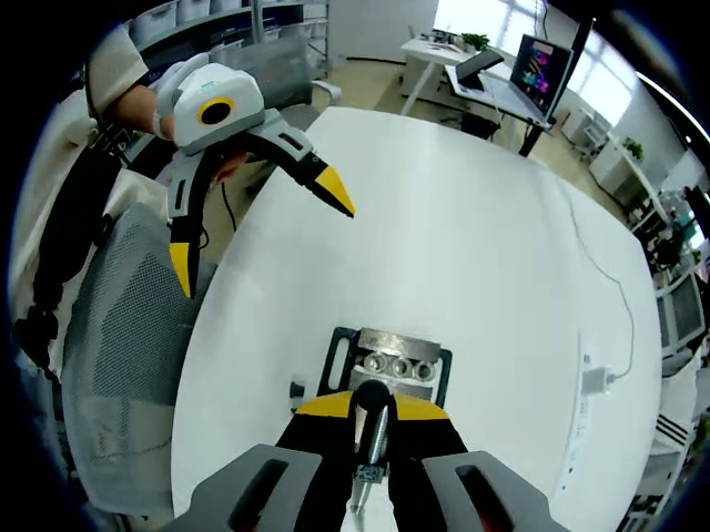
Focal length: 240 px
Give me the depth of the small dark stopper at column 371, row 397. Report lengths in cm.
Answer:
Maybe 11.5 centimeters.
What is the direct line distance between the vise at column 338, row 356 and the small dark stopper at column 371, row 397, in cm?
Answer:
Straight line: 13.0 centimeters.
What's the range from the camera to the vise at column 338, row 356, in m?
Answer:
Looks like 0.239 meters.
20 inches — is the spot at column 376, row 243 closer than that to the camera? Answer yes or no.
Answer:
yes
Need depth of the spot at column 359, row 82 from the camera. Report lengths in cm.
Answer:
Its depth is about 222.3 centimeters.
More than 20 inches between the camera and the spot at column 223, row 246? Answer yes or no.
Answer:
yes
